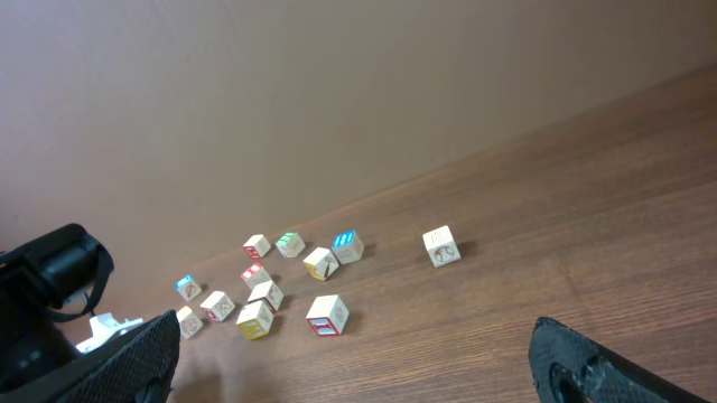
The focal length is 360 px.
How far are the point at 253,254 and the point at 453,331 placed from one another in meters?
0.415

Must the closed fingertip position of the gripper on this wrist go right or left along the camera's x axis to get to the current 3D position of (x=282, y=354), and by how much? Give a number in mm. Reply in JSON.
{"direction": "left", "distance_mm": 78}

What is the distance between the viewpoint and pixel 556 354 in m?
0.083

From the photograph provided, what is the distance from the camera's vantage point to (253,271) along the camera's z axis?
526 mm

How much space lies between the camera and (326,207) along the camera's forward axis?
0.673 m

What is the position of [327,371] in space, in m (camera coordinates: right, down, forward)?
(-0.026, 0.162, 0.343)

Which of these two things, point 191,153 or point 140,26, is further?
point 191,153

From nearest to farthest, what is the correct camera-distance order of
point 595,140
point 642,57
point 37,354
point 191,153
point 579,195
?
point 37,354, point 579,195, point 595,140, point 642,57, point 191,153

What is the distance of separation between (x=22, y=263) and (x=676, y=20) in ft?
2.666

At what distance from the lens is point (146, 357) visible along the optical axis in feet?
0.261

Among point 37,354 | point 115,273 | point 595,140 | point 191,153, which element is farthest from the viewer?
point 115,273

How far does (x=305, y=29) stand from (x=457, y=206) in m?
0.343

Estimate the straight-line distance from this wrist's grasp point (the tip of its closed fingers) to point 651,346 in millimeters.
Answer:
243

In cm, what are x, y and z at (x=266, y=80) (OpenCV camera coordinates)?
(-14.3, -19.3, 58.1)

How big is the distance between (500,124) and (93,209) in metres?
0.790

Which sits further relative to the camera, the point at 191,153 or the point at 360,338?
the point at 191,153

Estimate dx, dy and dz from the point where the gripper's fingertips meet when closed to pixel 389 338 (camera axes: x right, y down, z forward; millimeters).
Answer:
(32, 95, 246)

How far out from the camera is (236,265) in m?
0.650

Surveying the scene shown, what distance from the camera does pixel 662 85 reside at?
1.662 ft

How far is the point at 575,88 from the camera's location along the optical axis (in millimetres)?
540

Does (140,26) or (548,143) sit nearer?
(548,143)

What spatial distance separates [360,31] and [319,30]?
2.38 inches

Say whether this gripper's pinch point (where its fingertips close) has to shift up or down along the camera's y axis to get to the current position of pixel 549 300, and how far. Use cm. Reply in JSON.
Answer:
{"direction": "down", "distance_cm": 4.7}

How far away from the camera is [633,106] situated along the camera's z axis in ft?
1.618

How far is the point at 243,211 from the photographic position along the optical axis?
69.6 cm

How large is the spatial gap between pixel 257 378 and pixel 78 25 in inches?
23.82

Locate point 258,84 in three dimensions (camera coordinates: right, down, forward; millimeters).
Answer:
(-156, -187, 585)
